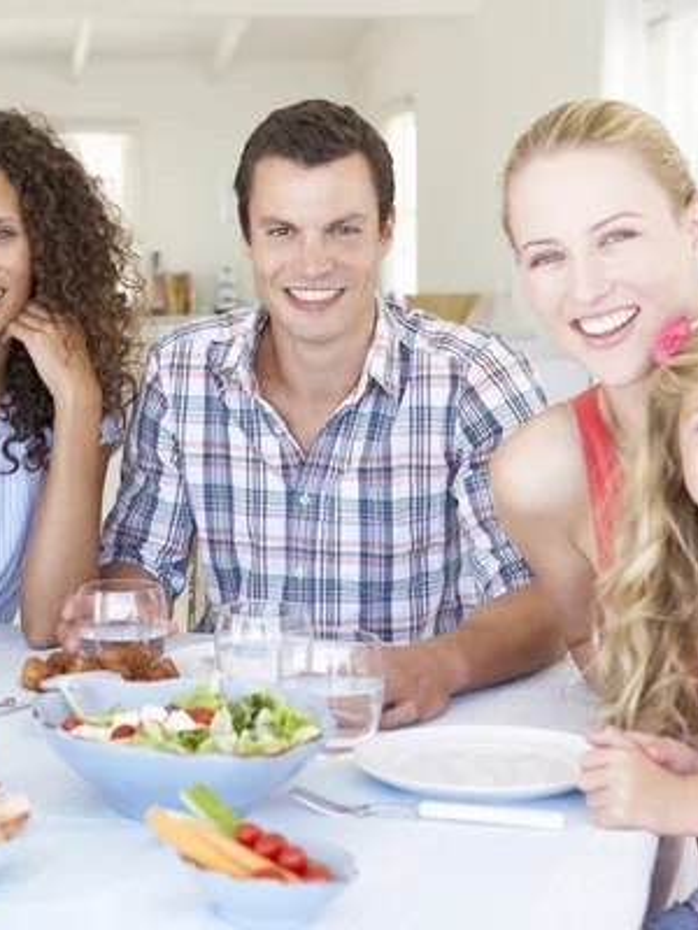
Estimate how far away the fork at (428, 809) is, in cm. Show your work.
Edges: (289, 797), (566, 823)
Actual size ≈ 23.4 cm
Size in pixels = √((566 - 289)² + (823 - 797)²) = 278 px
Focal length ≈ 1490 px
Distance from the camera = focal length · actual size / size in pixels = 1490 · 23.4 / 278 = 125.4 cm
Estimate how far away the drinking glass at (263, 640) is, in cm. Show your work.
Edges: (213, 632), (312, 632)
Actual size ≈ 9.7 cm
Size in pixels = 312 - 213 = 99 px
Distance from the camera = focal length · actual size / size in pixels = 1490 · 9.7 / 99 = 146.0 cm
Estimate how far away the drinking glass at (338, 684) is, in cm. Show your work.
Edges: (331, 630), (332, 752)
Actual size ≈ 10.9 cm
Size in pixels = √((332 - 331)² + (752 - 630)²) = 122 px
Distance from the camera = focal length · actual size / size in pixels = 1490 · 10.9 / 122 = 133.1 cm
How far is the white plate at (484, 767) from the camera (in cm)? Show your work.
Edges: (354, 760), (578, 765)
Actual size ≈ 21.2 cm
Size in pixels = √((578 - 354)² + (765 - 760)²) = 224 px
Distance from the camera = focal length · actual size / size in pixels = 1490 · 21.2 / 224 = 141.0 cm
